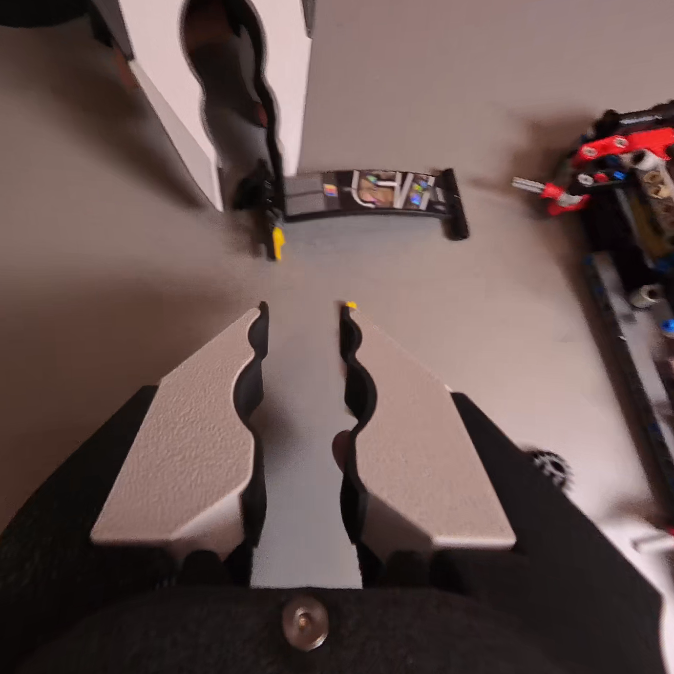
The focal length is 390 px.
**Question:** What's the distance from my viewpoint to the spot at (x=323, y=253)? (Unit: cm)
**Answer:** 20.1 centimetres

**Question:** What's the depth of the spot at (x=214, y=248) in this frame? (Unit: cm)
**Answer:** 19.8 centimetres

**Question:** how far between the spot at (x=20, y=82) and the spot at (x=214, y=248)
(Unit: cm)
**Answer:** 16.0 centimetres

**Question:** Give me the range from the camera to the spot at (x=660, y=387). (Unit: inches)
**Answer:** 7.2 inches

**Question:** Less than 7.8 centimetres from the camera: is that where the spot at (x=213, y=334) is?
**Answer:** no

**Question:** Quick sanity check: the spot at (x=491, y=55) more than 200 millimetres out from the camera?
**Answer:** yes

